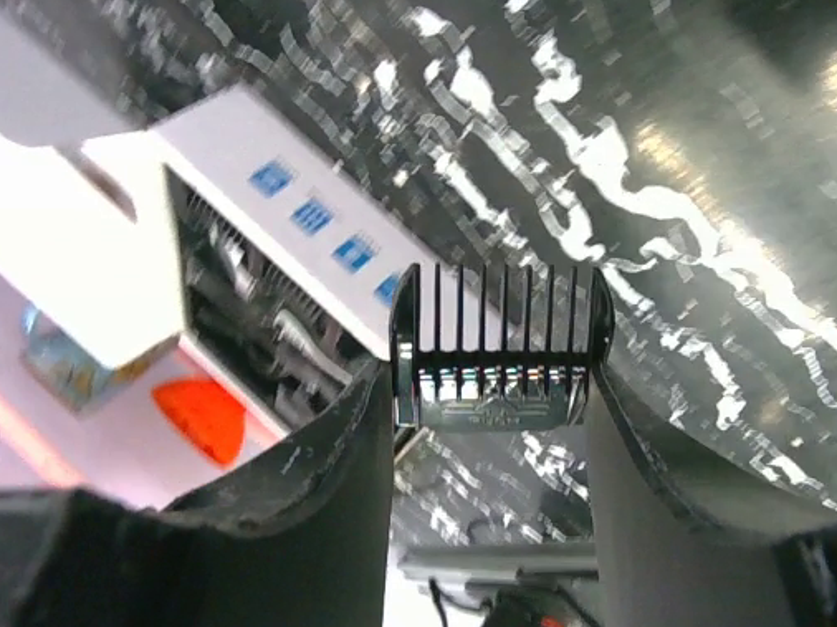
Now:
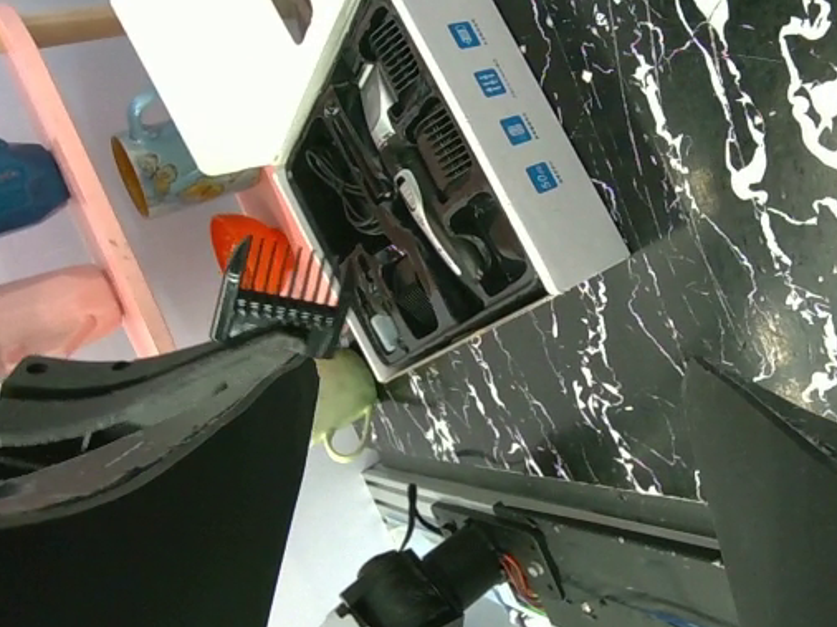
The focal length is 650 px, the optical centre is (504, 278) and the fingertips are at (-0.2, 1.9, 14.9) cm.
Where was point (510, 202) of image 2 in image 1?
[367, 333]
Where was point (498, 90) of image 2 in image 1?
[322, 221]
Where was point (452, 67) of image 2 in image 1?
[267, 219]
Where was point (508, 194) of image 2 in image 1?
[365, 324]
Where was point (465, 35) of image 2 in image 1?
[272, 179]
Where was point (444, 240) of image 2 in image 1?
[341, 369]
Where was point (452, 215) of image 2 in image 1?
[336, 345]
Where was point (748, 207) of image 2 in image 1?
[589, 265]
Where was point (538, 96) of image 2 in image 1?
[367, 208]
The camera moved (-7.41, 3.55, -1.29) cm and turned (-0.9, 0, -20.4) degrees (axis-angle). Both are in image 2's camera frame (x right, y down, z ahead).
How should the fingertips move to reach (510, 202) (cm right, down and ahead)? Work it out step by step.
Same point in image 1: (367, 333)
Lens distortion: small
Corrected for the turn = (367, 333) rotated by (0.9, 0, 20.4) degrees = (358, 272)
Disparity in x = 358 - 510 = -152 px
Pixels from centre = 358 - 504 = -146 px
Depth = (focal length · move right - pixels from centre · move ahead) / disparity = (650 · (-7.41) - (-146) · (-1.29)) / (-152) = (-4816.5 - 188.34) / (-152) = -5004.84 / (-152) = 32.9 cm
Right of the camera = (x - centre x) · depth / focal length = (510 - 504) · 32.9 / 650 = 0.3 cm
Down from the camera = (y - centre y) · depth / focal length = (202 - 278) · 32.9 / 650 = -3.8 cm
Offset = (right, down, depth) - fingertips = (0.3, -3.8, 32.9) - (-0.2, 1.9, 14.9) = (0.5, -5.7, 18.0) cm
Between the fingers? no
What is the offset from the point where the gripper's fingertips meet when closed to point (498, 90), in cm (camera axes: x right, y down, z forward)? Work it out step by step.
Same point in image 1: (322, 221)
Lens distortion: small
Corrected for the turn = (322, 221) rotated by (0.9, 0, 20.4) degrees = (355, 151)
Disparity in x = 355 - 498 = -143 px
Pixels from centre = 355 - 504 = -149 px
Depth = (focal length · move right - pixels from centre · move ahead) / disparity = (650 · (-7.41) - (-149) · (-1.29)) / (-143) = (-4816.5 - 192.21) / (-143) = -5008.71 / (-143) = 35.0 cm
Right of the camera = (x - centre x) · depth / focal length = (498 - 504) · 35.0 / 650 = -0.3 cm
Down from the camera = (y - centre y) · depth / focal length = (90 - 278) · 35.0 / 650 = -10.1 cm
Offset = (right, down, depth) - fingertips = (-0.3, -10.1, 35.0) - (-0.2, 1.9, 14.9) = (-0.1, -12.0, 20.1) cm
Between the fingers? no
